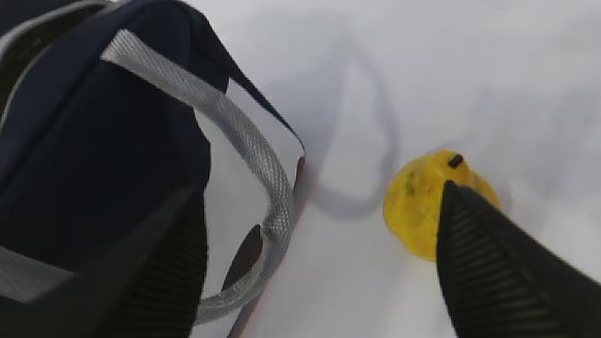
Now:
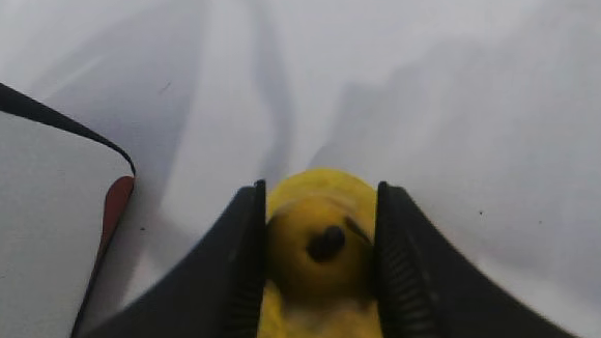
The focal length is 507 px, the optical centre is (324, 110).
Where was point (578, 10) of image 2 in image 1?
[560, 99]
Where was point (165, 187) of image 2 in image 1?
[320, 168]
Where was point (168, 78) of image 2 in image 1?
[320, 110]
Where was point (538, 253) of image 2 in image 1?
[529, 208]
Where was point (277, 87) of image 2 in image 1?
[389, 121]
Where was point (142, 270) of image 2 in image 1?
[308, 209]
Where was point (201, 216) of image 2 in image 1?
[344, 184]
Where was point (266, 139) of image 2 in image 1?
[383, 148]
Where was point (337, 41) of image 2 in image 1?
[426, 100]
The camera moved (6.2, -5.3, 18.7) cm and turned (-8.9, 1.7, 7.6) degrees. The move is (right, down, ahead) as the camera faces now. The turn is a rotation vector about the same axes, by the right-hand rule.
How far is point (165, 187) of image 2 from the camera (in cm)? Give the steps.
Same point in image 1: (320, 168)
Lens distortion: small
Corrected for the turn = (320, 168) rotated by (8.9, -1.7, -7.6) degrees = (307, 90)
Parallax in x = 307 − 165 = 142 px
Pixels from centre = 307 − 324 = -17 px
Depth = (focal length × move right − pixels from centre × move ahead) ÷ parallax = (507 × 6.2 − (-17) × 18.7) ÷ 142 = (3143.4 − (-317.9)) ÷ 142 = 3461.3 ÷ 142 = 24.4 cm
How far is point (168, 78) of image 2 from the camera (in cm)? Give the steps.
Same point in image 1: (320, 110)
Lens distortion: small
Corrected for the turn = (320, 110) rotated by (8.9, -1.7, -7.6) degrees = (300, 32)
Parallax in x = 300 − 168 = 132 px
Pixels from centre = 300 − 324 = -24 px
Depth = (focal length × move right − pixels from centre × move ahead) ÷ parallax = (507 × 6.2 − (-24) × 18.7) ÷ 132 = (3143.4 − (-448.8)) ÷ 132 = 3592.2 ÷ 132 = 27.2 cm
